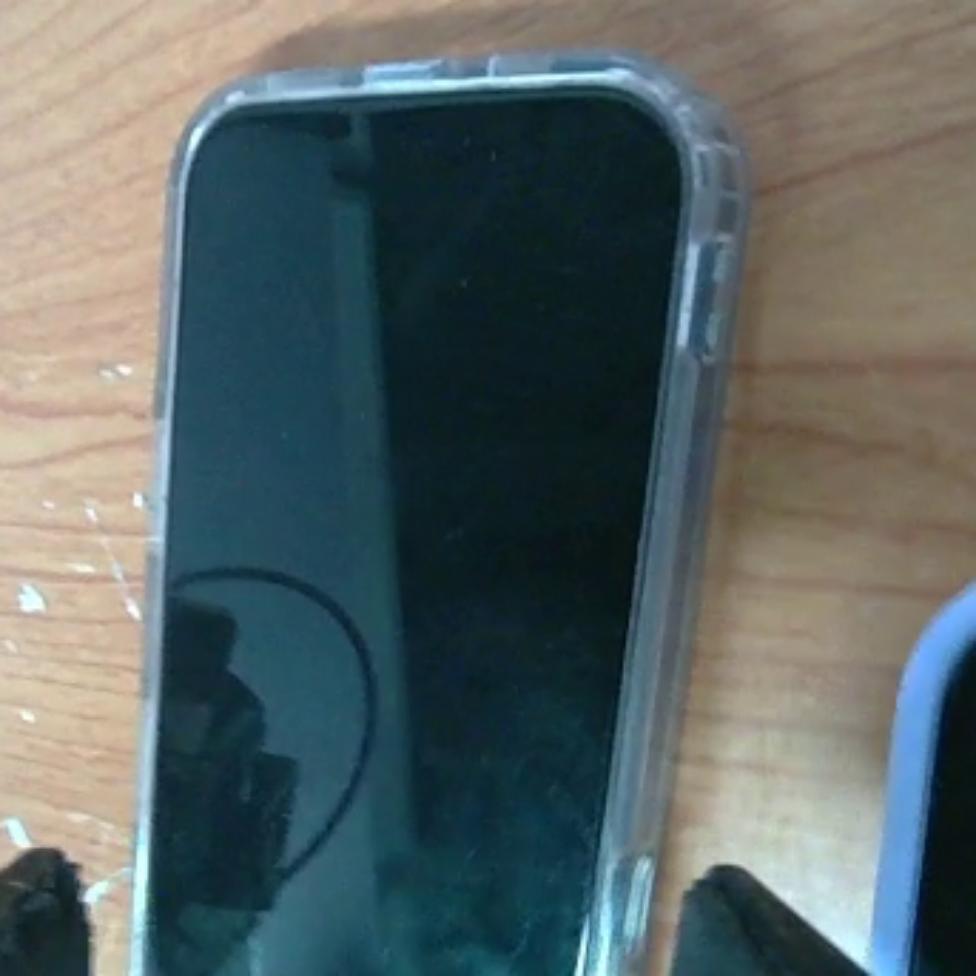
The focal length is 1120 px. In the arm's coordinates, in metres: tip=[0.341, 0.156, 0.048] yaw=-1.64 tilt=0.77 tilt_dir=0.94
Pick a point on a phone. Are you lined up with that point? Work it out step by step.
Phone: at (451, 277)
Spot straight below the gripper: (569, 803)
Offset right in the picture: about -0.014 m
Offset up in the picture: about 0.056 m
Picture right, in the arm's axes = (cos(yaw), sin(yaw)) = (cos(-1.64), sin(-1.64)) = (-0.069, -0.998)
Picture up, in the arm's axes = (-sin(yaw), cos(yaw)) = (0.998, -0.069)
Move = offset right * picture right + offset up * picture up = -0.014 * (-0.069, -0.998) + 0.056 * (0.998, -0.069) = (0.057, 0.010) m
Target = tip + move = (0.341, 0.156) + (0.057, 0.010) = (0.398, 0.166) m
Length of the move = sqrt(0.057^2 + 0.010^2) = 0.058 m
Lined up (within 0.02 m)? 0.058 >= 0.02, so no
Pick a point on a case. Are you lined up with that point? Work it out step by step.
Case: at (718, 186)
Spot straight below the gripper: (569, 803)
Offset right in the picture: about 0.015 m
Offset up in the picture: about 0.062 m
Picture right, in the arm's axes = (cos(yaw), sin(yaw)) = (cos(-1.64), sin(-1.64)) = (-0.069, -0.998)
Picture up, in the arm's axes = (-sin(yaw), cos(yaw)) = (0.998, -0.069)
Move = offset right * picture right + offset up * picture up = 0.015 * (-0.069, -0.998) + 0.062 * (0.998, -0.069) = (0.061, -0.019) m
Target = tip + move = (0.341, 0.156) + (0.061, -0.019) = (0.402, 0.137) m
Length of the move = sqrt(0.061^2 + (-0.019)^2) = 0.064 m
Lined up (within 0.02 m)? 0.064 >= 0.02, so no
